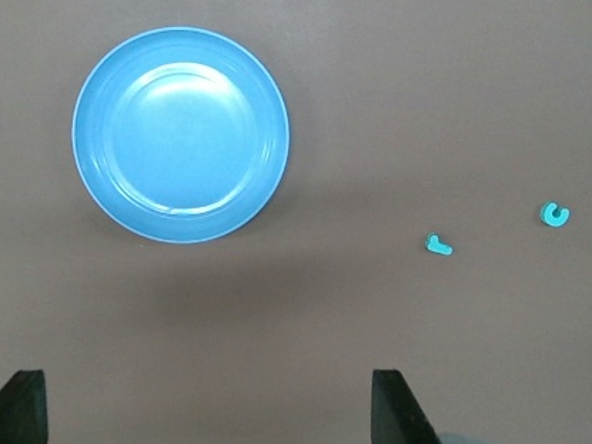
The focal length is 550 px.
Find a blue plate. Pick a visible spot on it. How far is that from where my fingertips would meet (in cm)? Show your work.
Where the fingertips would meet: at (210, 382), depth ≈ 16.4 cm
Blue plate: at (179, 116), depth ≈ 51.9 cm
Forward = object depth - fingertip depth = 51.9 - 16.4 = 35.5 cm
Right of the fingertips ≈ -5.2 cm
Down from the fingertips ≈ -11.6 cm
Total distance = √(forward² + right² + down²) = √(35.5² + (-5.2)² + (-11.6)²) = 37.7 cm
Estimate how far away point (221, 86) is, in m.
0.516
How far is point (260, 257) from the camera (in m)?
0.547
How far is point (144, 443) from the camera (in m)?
0.572
